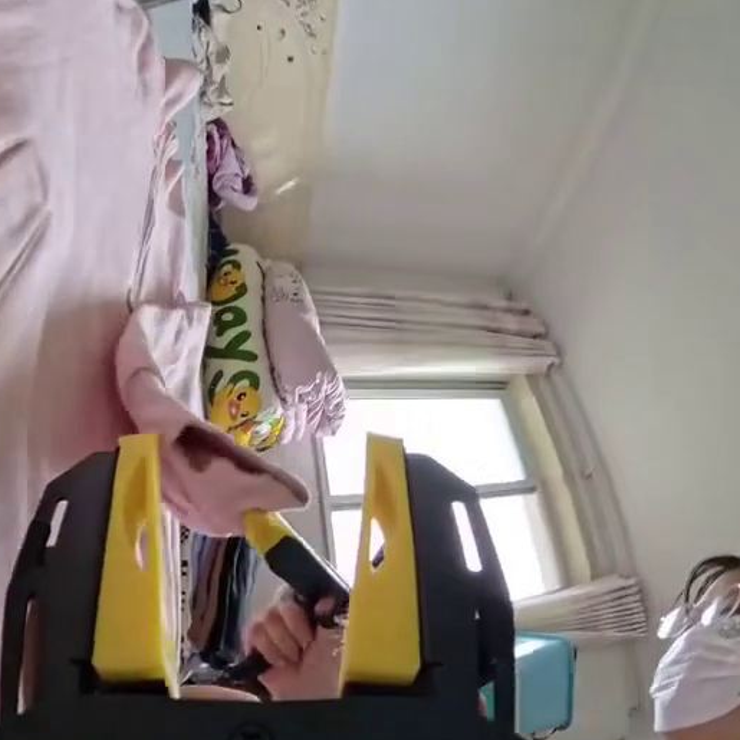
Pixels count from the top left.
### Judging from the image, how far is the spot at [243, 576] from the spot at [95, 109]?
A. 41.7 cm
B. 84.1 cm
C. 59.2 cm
B. 84.1 cm

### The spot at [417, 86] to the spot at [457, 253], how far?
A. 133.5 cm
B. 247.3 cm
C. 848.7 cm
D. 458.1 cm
A. 133.5 cm

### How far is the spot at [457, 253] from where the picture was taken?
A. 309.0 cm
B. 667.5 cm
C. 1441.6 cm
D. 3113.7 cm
A. 309.0 cm

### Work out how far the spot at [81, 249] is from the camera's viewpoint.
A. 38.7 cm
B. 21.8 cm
B. 21.8 cm

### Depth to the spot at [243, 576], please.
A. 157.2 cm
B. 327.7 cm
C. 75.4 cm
C. 75.4 cm

